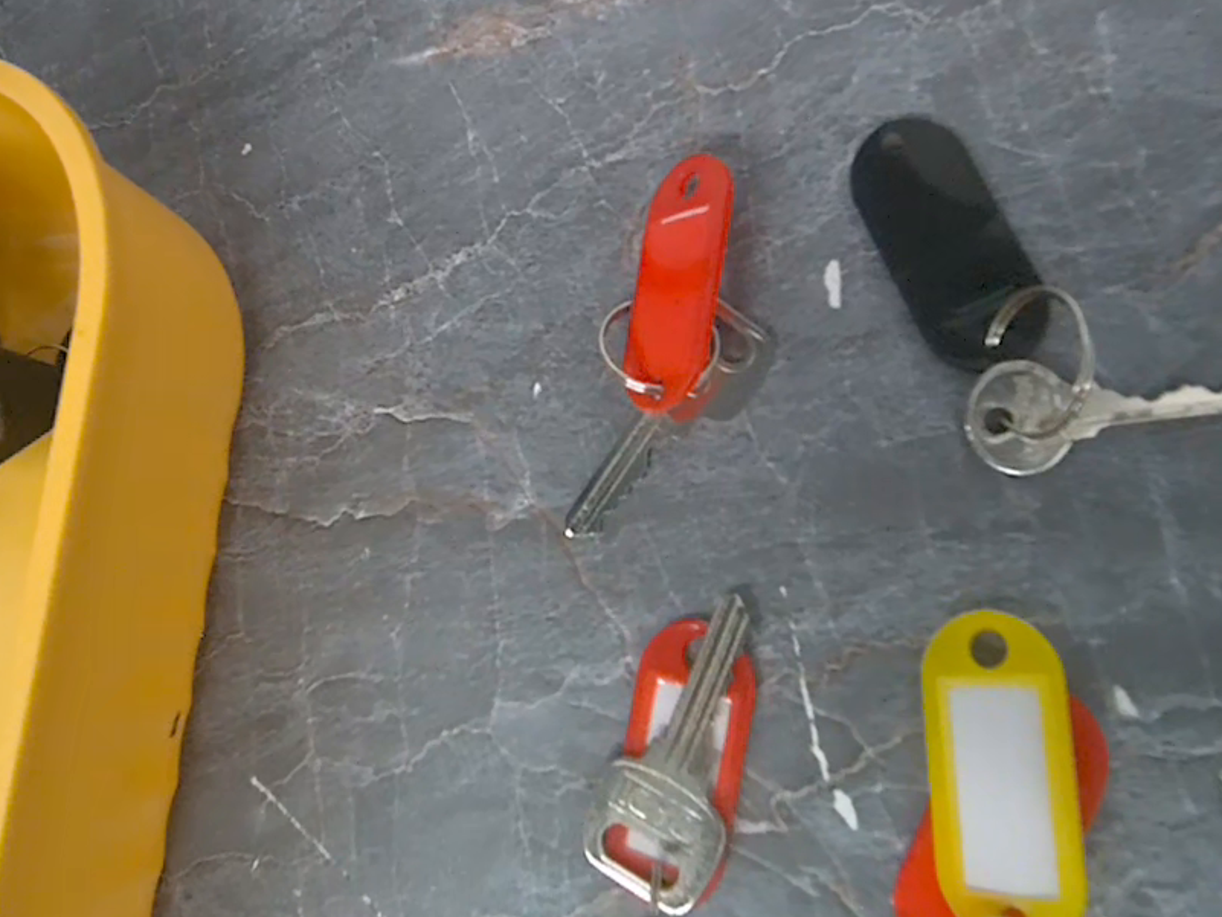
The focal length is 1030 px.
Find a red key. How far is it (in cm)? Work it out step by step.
Position in the image: (676, 295)
Opposite edges: (663, 412), (693, 156)
Size in pixels = √((693 − 663)² + (412 − 156)²) = 258 px
True size ≈ 5.0 cm
Depth = focal length × true size ÷ size in pixels = 1030 × 5.0 ÷ 258 = 20.0 cm
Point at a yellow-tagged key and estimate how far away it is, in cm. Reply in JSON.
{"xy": [1003, 752], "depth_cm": 16.8}
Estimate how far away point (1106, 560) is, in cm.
17.4
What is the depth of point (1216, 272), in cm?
17.7
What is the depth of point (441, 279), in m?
0.230
